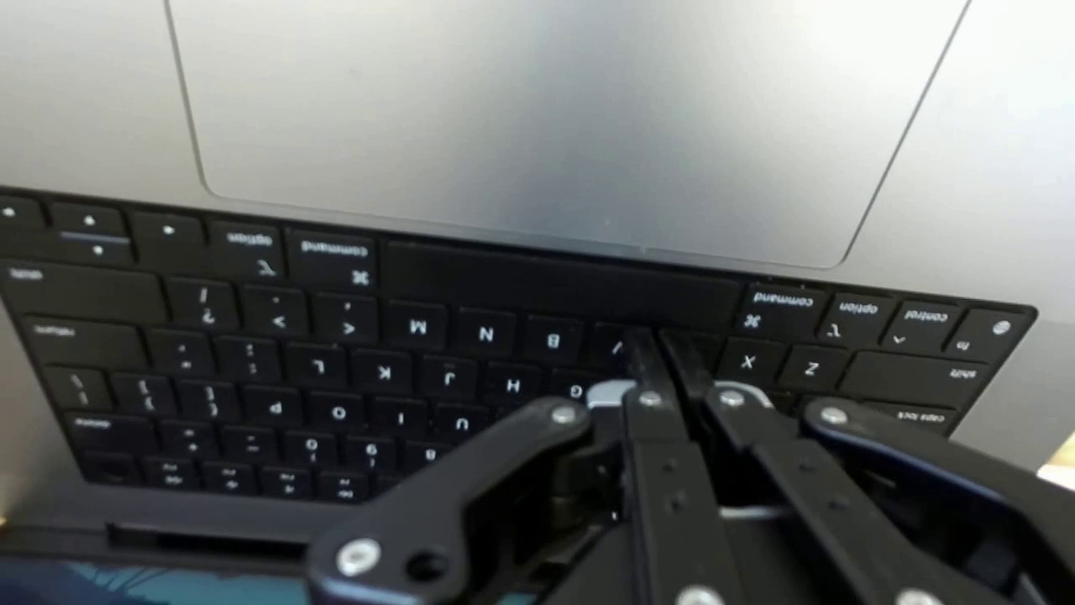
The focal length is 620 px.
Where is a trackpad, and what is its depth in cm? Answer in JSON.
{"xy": [537, 126], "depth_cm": 13.9}
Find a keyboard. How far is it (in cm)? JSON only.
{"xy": [387, 369], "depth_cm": 17.9}
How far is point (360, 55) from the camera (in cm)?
13.1
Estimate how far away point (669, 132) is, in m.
0.140
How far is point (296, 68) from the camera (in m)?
0.132
